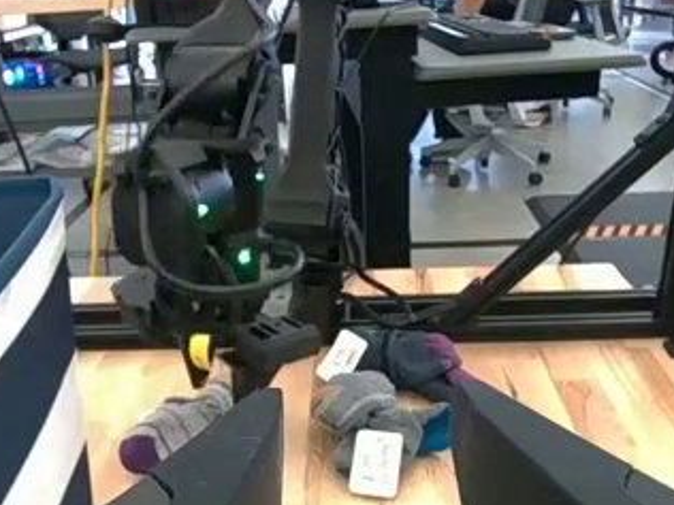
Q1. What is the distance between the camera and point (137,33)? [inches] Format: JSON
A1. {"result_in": 41}

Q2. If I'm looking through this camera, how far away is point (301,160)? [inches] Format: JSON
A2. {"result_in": 25}

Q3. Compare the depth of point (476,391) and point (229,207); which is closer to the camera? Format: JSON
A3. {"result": "point (476,391)"}

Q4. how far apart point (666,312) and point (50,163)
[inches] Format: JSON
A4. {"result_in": 94}

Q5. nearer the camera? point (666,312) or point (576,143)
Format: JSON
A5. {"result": "point (666,312)"}

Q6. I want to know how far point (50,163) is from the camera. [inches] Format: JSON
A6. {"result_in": 101}

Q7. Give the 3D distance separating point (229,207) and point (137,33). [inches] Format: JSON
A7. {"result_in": 27}

